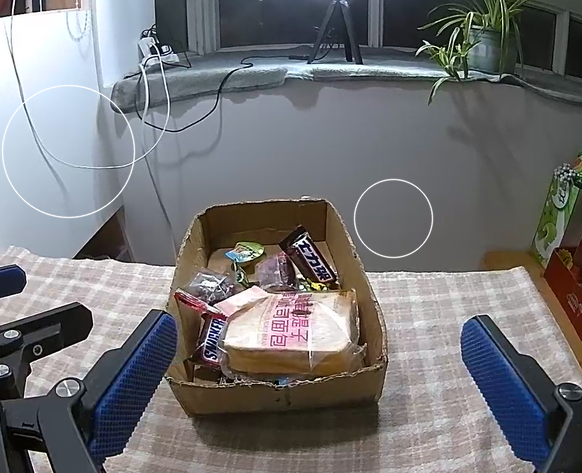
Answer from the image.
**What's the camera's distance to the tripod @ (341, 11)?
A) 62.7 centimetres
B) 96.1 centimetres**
A

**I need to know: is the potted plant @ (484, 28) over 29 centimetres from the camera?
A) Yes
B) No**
A

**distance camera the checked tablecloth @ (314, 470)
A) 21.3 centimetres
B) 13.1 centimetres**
A

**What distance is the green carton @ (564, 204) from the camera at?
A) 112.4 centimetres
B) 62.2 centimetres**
B

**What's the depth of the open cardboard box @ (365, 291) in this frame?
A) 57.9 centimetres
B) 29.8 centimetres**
B

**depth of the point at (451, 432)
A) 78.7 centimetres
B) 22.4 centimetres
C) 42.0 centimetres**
B

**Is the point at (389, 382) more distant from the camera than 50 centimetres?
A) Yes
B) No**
B

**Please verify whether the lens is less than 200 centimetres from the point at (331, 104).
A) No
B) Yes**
B

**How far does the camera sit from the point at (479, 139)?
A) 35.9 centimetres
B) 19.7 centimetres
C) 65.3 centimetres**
C

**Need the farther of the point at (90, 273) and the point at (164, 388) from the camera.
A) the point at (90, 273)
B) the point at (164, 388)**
A

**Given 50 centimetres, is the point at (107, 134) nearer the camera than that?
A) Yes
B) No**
B

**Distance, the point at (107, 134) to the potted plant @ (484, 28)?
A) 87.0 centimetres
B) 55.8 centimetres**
A

